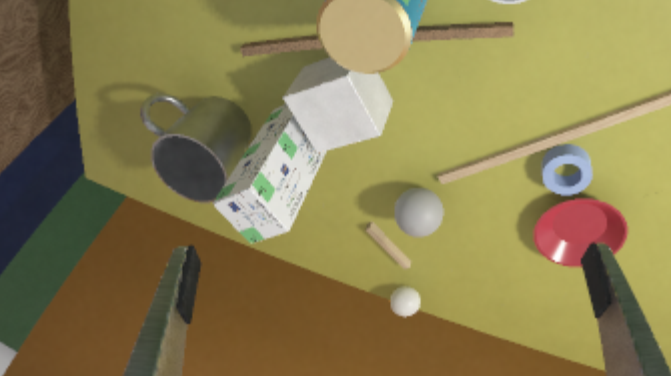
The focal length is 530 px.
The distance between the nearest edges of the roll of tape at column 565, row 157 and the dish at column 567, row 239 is 0.3 in.
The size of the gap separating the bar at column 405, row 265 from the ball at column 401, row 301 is 1.5 in.
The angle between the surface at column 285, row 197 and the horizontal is 90 degrees.
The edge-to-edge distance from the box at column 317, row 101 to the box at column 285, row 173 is 0.3 in.
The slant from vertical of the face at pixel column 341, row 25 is 90 degrees.
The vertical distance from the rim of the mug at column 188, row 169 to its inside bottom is 3.4 in.
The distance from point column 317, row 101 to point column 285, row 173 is 2.9 in.
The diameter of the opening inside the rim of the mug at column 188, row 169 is 3.6 in.
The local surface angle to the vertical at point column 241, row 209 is 90 degrees.
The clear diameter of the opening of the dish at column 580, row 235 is 4.2 in.
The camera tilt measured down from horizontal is 45 degrees.
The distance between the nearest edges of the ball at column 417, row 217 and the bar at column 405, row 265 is 2.2 in.
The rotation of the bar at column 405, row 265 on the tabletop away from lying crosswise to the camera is 47 degrees.
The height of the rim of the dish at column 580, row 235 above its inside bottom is 0.7 in.
